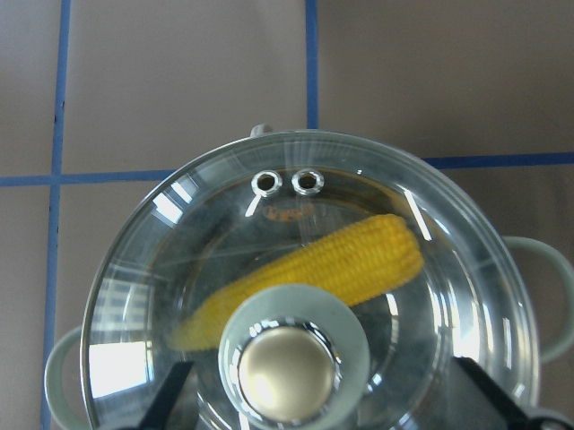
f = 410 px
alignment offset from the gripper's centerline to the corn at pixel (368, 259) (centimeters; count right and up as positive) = [3.7, 2.2]
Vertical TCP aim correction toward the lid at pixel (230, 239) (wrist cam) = up
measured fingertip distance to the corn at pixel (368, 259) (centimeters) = 10.9
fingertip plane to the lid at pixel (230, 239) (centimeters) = 13.9
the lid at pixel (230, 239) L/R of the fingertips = left
